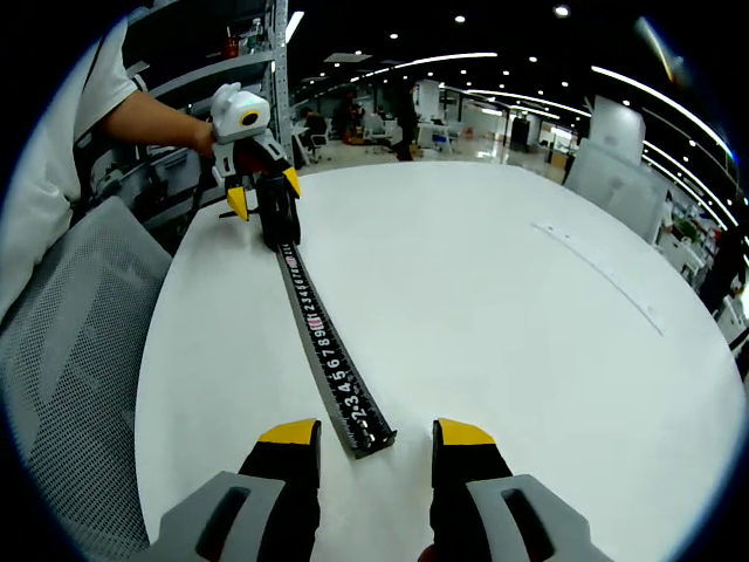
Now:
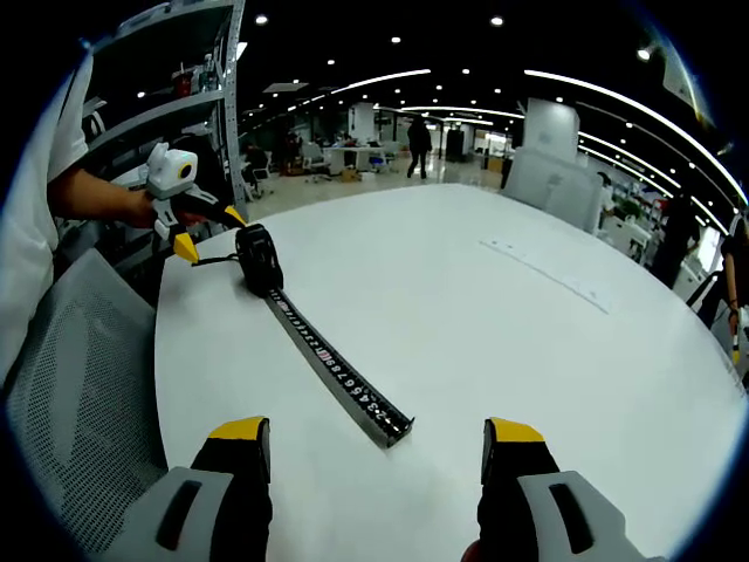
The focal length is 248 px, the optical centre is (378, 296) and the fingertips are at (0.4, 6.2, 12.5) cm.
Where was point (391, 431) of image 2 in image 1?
[364, 439]
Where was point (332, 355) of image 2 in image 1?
[325, 325]
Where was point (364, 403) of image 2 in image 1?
[343, 393]
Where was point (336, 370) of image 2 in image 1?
[323, 344]
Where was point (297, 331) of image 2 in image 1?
[296, 292]
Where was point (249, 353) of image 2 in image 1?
[242, 310]
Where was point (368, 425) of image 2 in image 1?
[339, 424]
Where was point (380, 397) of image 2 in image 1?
[365, 391]
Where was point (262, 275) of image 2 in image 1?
[279, 229]
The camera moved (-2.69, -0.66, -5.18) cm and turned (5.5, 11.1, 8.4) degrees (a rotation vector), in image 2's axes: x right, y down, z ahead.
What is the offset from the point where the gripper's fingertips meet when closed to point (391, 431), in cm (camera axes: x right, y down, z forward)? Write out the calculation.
Match in image 1: (364, 439)
Lens distortion: significant, but it mostly cancels in the depth
Without the rotation = (364, 439) rotated by (-5.5, -11.1, -8.4) degrees = (337, 481)
Shift in x = 337 - 391 = -54 px
Pixels from centre = 337 - 378 = -41 px
Depth = (focal length * move right - pixels from centre * move ahead) / shift = (248 * (-2.69) - (-41) * (-5.18)) / (-54) = (-667.12 - 212.38) / (-54) = -879.5 / (-54) = 16.3 cm
Right of the camera: about 0.9 cm
Down from the camera: about 9.9 cm
Offset = (right, down, depth) - fingertips = (0.9, 9.9, 16.3) - (0.4, 6.2, 12.5) = (0.5, 3.7, 3.8) cm
Between the fingers? no
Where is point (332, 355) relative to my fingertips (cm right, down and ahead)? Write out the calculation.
Match in image 1: (325, 325)
Lens distortion: small
Without the rotation = (325, 325) rotated by (-5.5, -11.1, -8.4) degrees = (278, 364)
Shift in x = 278 - 332 = -54 px
Pixels from centre = 278 - 378 = -100 px
Depth = (focal length * move right - pixels from centre * move ahead) / shift = (248 * (-2.69) - (-100) * (-5.18)) / (-54) = (-667.12 - 518) / (-54) = -1185.12 / (-54) = 21.9 cm
Right of the camera: about -4.2 cm
Down from the camera: about 5.4 cm
Offset = (right, down, depth) - fingertips = (-4.2, 5.4, 21.9) - (0.4, 6.2, 12.5) = (-4.6, -0.8, 9.4) cm
Between the fingers? no
